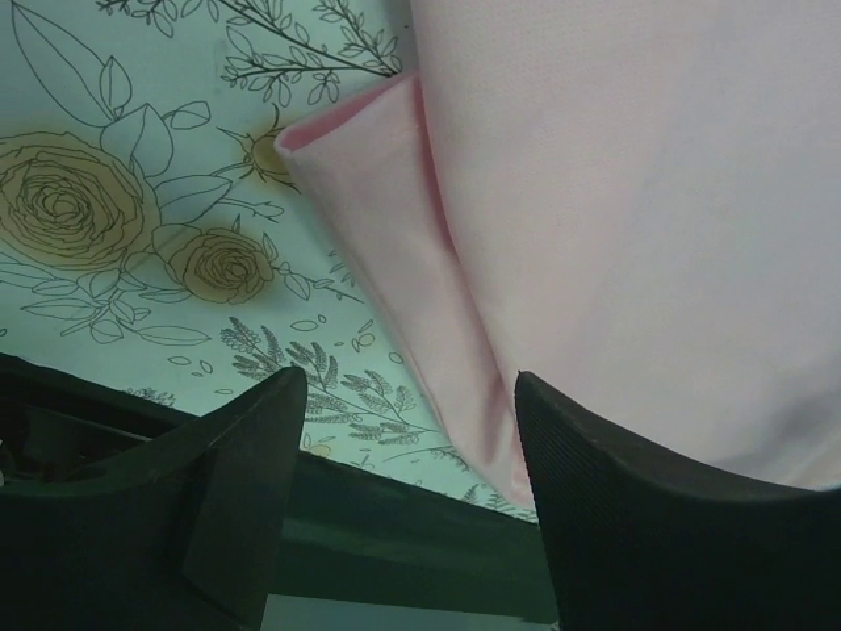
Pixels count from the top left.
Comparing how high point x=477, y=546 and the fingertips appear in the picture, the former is lower.
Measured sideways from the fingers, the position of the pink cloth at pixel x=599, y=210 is 6.5 cm to the right.
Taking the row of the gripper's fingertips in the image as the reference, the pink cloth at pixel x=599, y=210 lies above it.
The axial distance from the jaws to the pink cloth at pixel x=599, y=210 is 5.8 cm.
